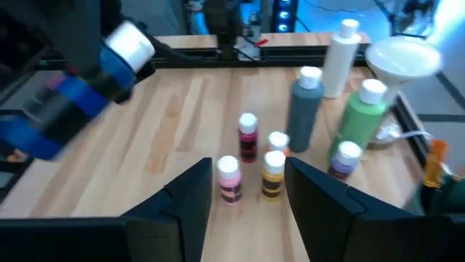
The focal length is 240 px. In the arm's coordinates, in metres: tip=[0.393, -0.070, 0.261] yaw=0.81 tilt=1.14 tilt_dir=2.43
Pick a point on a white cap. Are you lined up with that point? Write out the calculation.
White cap: pixel (130, 43)
Going straight down, the gripper lands: below the image
Offset right in the image ≈ -0.072 m
Offset up in the image ≈ 0.077 m
Image right, in the arm's axes = (cos(yaw), sin(yaw)) = (cos(0.81), sin(0.81)) = (0.689, 0.724)
Image up, in the arm's axes = (-sin(yaw), cos(yaw)) = (-0.724, 0.689)
Move = offset right × image right + offset up × image up = -0.072 × (0.689, 0.724) + 0.077 × (-0.724, 0.689) = (-0.105, 0.001) m
Goal = tip + move = (0.393, -0.070) + (-0.105, 0.001) = (0.288, -0.069) m
Length of the move = √((-0.105)² + 0.001²) = 0.105 m
Lined up (within 0.02 m)? 0.105 ≥ 0.02, so no
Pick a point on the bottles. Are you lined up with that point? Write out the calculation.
Bottles: pixel (248, 141)
Going straight down, the gripper lands: below the image
Offset right in the image ≈ -0.004 m
Offset up in the image ≈ 0.191 m
Image right, in the arm's axes = (cos(yaw), sin(yaw)) = (cos(0.81), sin(0.81)) = (0.689, 0.724)
Image up, in the arm's axes = (-sin(yaw), cos(yaw)) = (-0.724, 0.689)
Move = offset right × image right + offset up × image up = -0.004 × (0.689, 0.724) + 0.191 × (-0.724, 0.689) = (-0.141, 0.129) m
Goal = tip + move = (0.393, -0.070) + (-0.141, 0.129) = (0.252, 0.059) m
Length of the move = √((-0.141)² + 0.129²) = 0.191 m
Lined up (within 0.02 m)? 0.191 ≥ 0.02, so no
